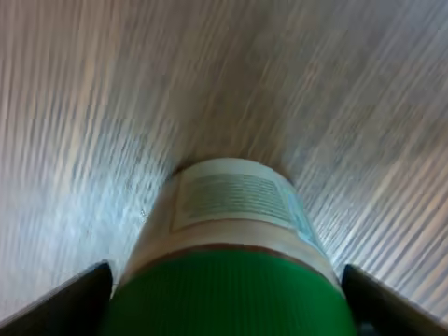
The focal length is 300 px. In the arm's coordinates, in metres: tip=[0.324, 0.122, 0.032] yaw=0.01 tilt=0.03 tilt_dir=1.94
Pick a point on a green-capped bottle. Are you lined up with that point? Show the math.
Green-capped bottle: at (233, 215)
Going straight down, the gripper lands at: (227, 204)
Offset right in the picture ≈ 0.002 m
Offset up in the picture ≈ 0.024 m (measured parallel to the ground, though from here the point appears below the landing spot)
Picture right, in the arm's axes = (cos(yaw), sin(yaw)) = (cos(0.01), sin(0.01)) = (1.000, 0.010)
Picture up, in the arm's axes = (-sin(yaw), cos(yaw)) = (-0.010, 1.000)
Move = offset right × picture right + offset up × picture up = 0.002 × (1.000, 0.010) + 0.024 × (-0.010, 1.000) = (0.002, 0.024) m
Goal = tip + move = (0.324, 0.122) + (0.002, 0.024) = (0.326, 0.146) m
Distance to move = √(0.002² + 0.024²) = 0.024 m
Lined up (within 0.02 m)? 0.024 ≥ 0.02, so no
